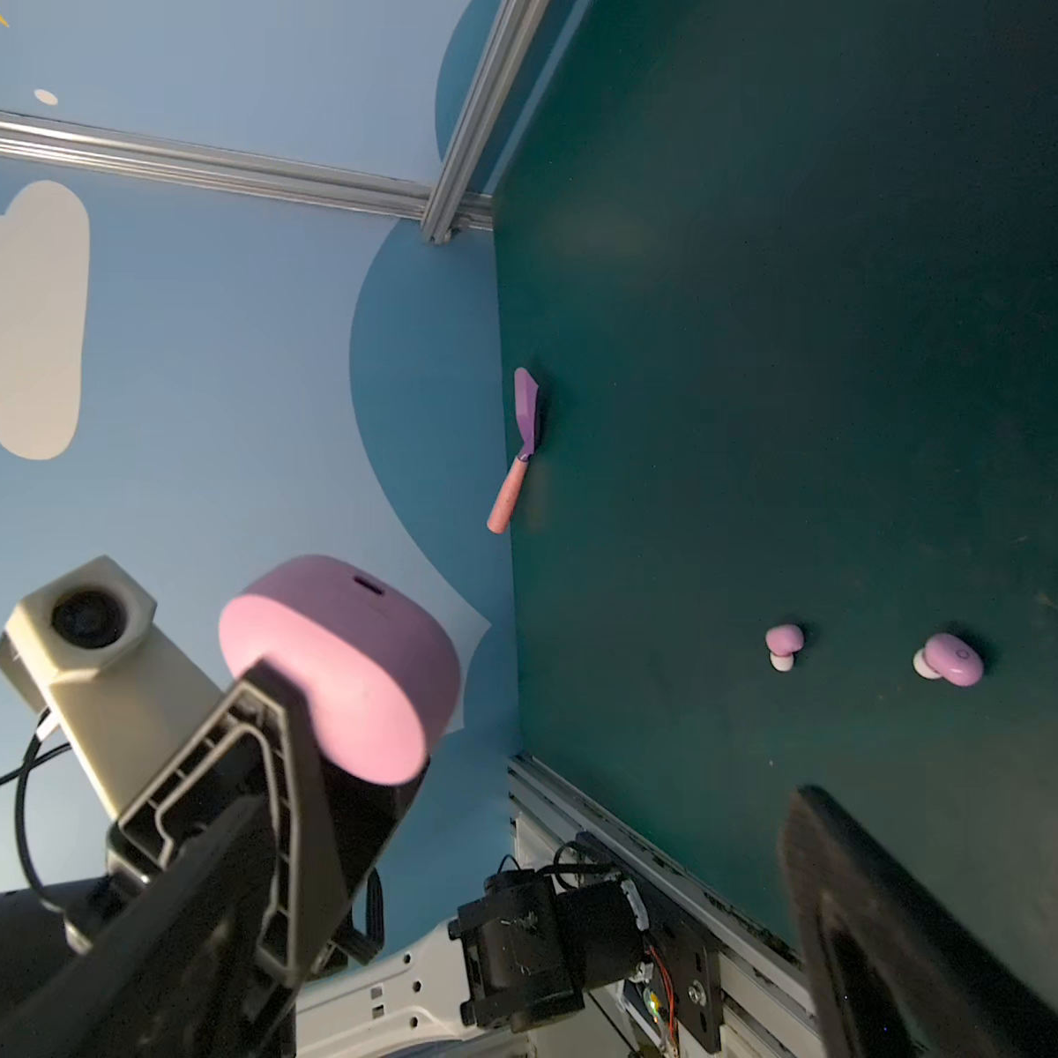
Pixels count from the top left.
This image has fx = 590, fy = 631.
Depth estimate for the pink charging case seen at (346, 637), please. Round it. 13 cm
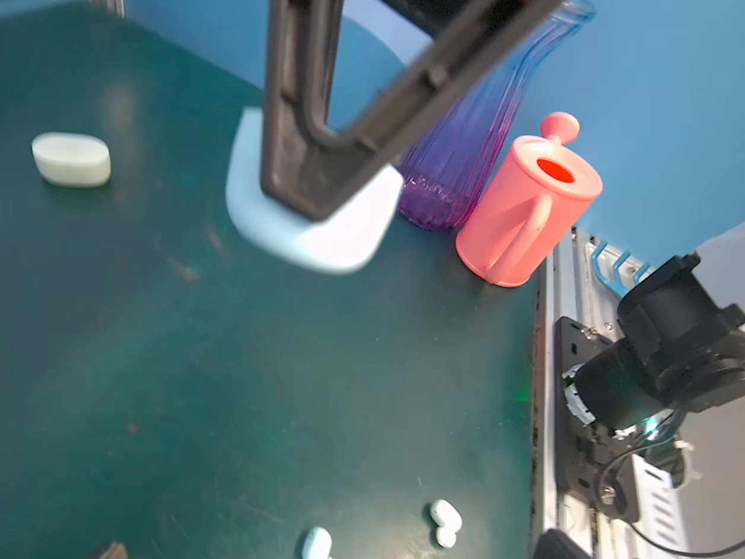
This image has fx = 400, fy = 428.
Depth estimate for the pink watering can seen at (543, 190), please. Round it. 37 cm
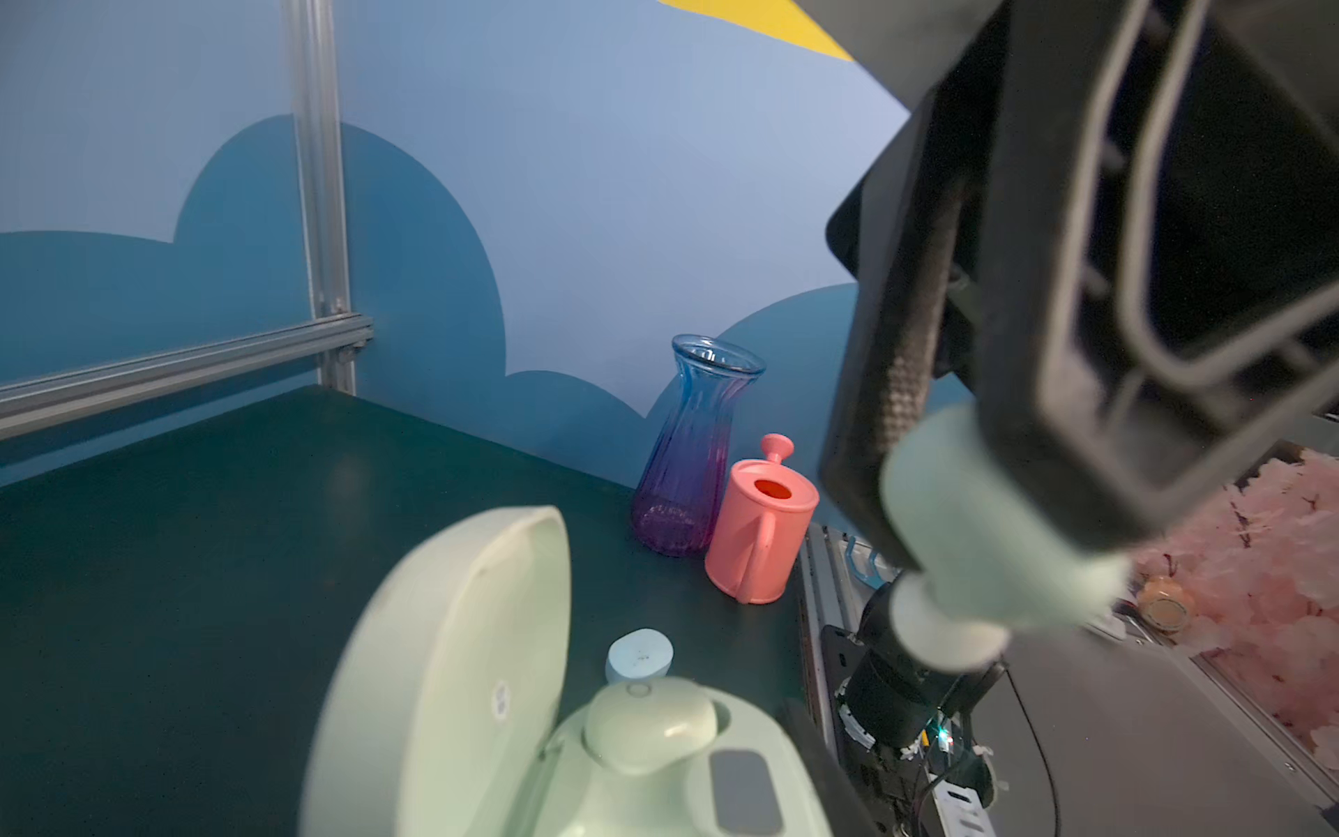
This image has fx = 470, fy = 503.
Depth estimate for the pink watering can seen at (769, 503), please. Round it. 46 cm
